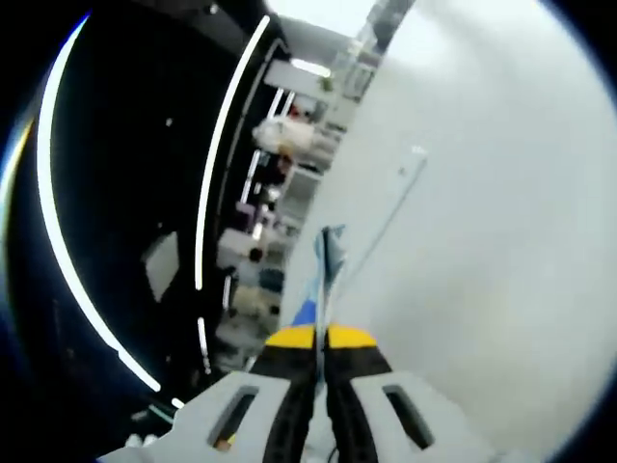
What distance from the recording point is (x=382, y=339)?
0.191m

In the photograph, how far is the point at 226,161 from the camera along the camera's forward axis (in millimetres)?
4420

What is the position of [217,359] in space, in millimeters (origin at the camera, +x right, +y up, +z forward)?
(-2564, -3138, 4013)

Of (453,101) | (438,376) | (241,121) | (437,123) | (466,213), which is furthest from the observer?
(241,121)

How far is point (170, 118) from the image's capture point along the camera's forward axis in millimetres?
2083

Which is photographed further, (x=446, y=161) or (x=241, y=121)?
(x=241, y=121)

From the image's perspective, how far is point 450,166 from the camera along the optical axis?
0.169m

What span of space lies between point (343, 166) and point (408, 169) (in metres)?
0.381

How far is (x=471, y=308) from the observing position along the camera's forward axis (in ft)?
0.353

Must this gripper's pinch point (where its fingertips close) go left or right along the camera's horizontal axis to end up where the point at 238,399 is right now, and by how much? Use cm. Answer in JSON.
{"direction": "left", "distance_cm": 3.7}

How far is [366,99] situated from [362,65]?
239.5 centimetres

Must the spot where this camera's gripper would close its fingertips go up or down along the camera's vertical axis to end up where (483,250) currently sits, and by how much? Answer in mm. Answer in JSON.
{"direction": "up", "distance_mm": 44}

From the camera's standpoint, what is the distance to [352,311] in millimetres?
276

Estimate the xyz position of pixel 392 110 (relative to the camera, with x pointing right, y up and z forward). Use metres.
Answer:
(0.153, 0.259, 0.350)

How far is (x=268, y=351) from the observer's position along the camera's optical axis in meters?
0.076

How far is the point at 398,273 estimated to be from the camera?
0.208 m

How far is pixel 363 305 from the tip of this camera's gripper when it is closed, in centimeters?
13.9

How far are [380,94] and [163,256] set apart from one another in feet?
11.379

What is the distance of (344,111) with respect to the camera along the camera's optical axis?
2446 mm

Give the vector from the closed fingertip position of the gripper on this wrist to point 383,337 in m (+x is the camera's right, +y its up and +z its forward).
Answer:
(0.057, -0.053, 0.064)

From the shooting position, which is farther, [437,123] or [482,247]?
[437,123]

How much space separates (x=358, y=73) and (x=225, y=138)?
3275mm

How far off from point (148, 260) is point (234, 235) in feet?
9.567

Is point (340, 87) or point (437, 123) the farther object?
point (340, 87)

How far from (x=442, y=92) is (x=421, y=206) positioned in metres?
0.177

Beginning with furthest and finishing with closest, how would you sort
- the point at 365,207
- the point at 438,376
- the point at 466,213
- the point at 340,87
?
the point at 340,87
the point at 365,207
the point at 466,213
the point at 438,376

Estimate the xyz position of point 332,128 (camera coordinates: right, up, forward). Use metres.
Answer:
(0.183, 1.484, 2.591)
